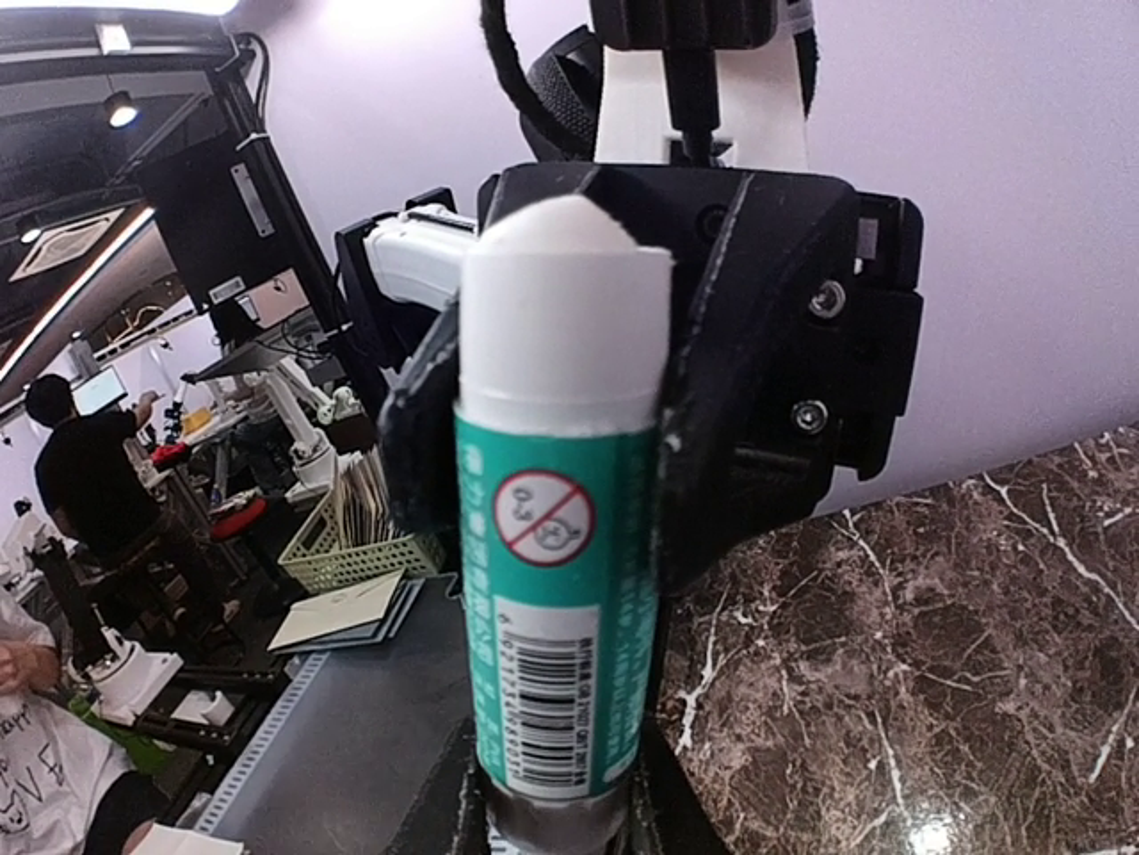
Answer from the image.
If the image were rotated 180 degrees, which side of the white cylinder at (563, 321) would the envelope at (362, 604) be on, right or left? Answer: right
Which side edge of the image, left or right, would the envelope reach if pushed sideways along the longest route out? Answer: right
If each object's y is its pixel distance from the top edge of the image, which is nearer zero, the white cylinder at (563, 321) or the envelope? Answer: the white cylinder
